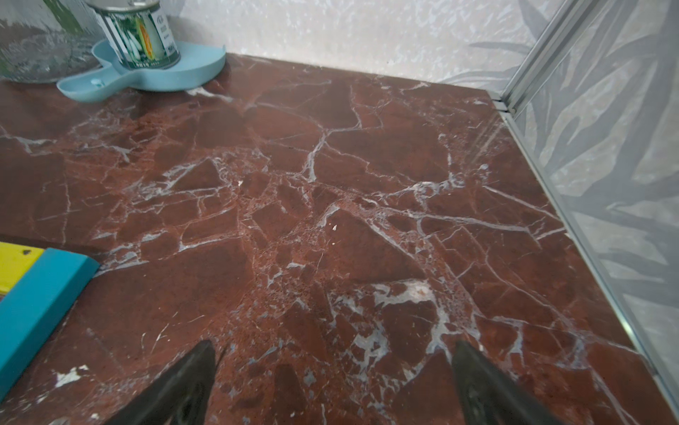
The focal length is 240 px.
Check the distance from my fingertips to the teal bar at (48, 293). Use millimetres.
Approx. 192 mm.

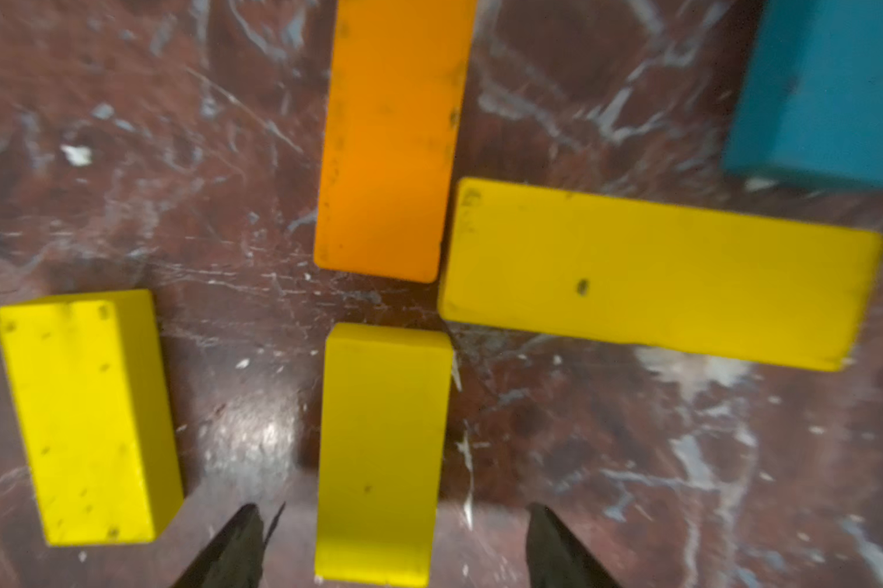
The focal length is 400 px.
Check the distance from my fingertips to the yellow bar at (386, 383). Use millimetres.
Approx. 32 mm.

